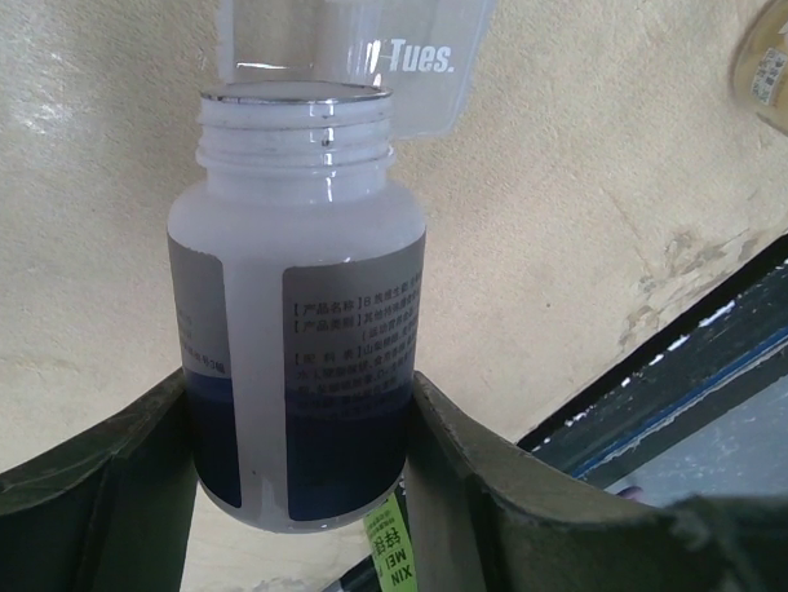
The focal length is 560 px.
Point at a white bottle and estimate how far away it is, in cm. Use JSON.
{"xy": [295, 233], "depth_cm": 9.0}
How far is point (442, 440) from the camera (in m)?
0.097
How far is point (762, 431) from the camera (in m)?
0.394
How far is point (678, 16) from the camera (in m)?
0.157
